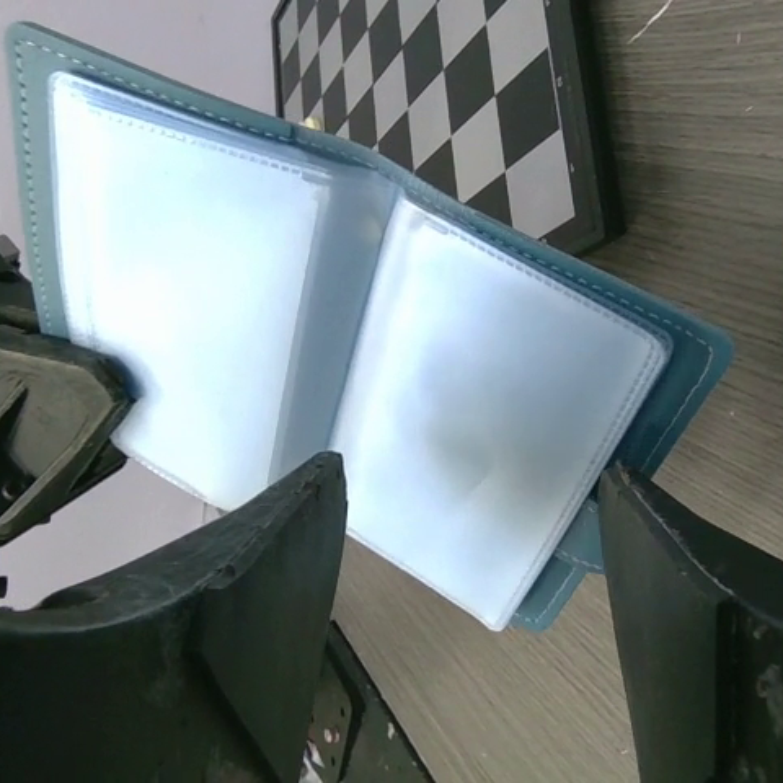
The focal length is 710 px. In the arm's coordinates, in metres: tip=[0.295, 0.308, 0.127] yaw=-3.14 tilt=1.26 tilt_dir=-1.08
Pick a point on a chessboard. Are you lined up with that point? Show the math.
Chessboard: pixel (475, 100)
Where the gripper would land if lowered straight down: (498, 473)
Offset right in the picture ≈ -0.120 m
Offset up in the picture ≈ 0.163 m
Picture right, in the arm's axes = (cos(yaw), sin(yaw)) = (cos(-3.14), sin(-3.14)) = (-1.000, -0.002)
Picture up, in the arm's axes = (-sin(yaw), cos(yaw)) = (0.002, -1.000)
Move = offset right · picture right + offset up · picture up = -0.120 · (-1.000, -0.002) + 0.163 · (0.002, -1.000) = (0.120, -0.163) m
Goal = tip + move = (0.295, 0.308) + (0.120, -0.163) = (0.415, 0.145) m
Length of the move = √(0.120² + (-0.163)²) = 0.202 m
Lined up (within 0.02 m)? 0.202 ≥ 0.02, so no
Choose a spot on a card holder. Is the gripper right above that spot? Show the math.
Card holder: pixel (361, 327)
Where the gripper would land if lowered straight down: (498, 473)
Offset right in the picture ≈ -0.018 m
Offset up in the picture ≈ 0.032 m
Picture right, in the arm's axes = (cos(yaw), sin(yaw)) = (cos(-3.14), sin(-3.14)) = (-1.000, -0.002)
Picture up, in the arm's axes = (-sin(yaw), cos(yaw)) = (0.002, -1.000)
Move = offset right · picture right + offset up · picture up = -0.018 · (-1.000, -0.002) + 0.032 · (0.002, -1.000) = (0.018, -0.032) m
Goal = tip + move = (0.295, 0.308) + (0.018, -0.032) = (0.313, 0.276) m
Length of the move = √(0.018² + (-0.032)²) = 0.037 m
Lined up (within 0.02 m)? 0.037 ≥ 0.02, so no
